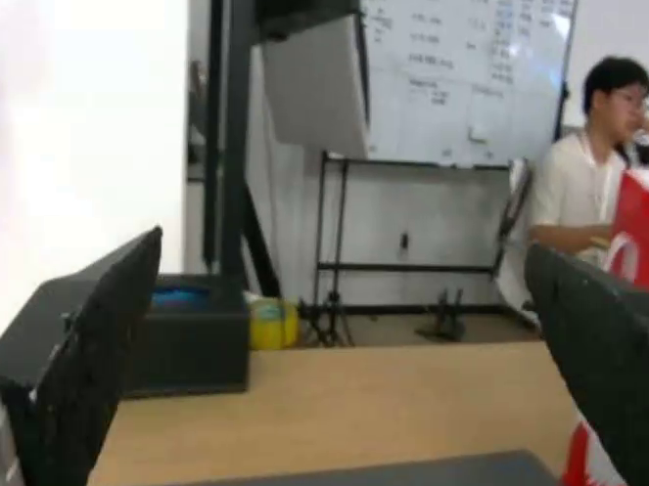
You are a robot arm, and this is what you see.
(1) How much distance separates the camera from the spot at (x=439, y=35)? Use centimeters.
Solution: 283.9 centimeters
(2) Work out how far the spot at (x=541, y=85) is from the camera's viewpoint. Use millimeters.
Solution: 3117 millimeters
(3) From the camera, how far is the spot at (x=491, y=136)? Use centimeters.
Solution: 310.1 centimeters
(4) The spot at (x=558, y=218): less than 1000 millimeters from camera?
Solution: no
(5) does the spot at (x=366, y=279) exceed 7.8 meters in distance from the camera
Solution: no
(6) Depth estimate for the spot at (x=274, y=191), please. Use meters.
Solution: 2.938 meters
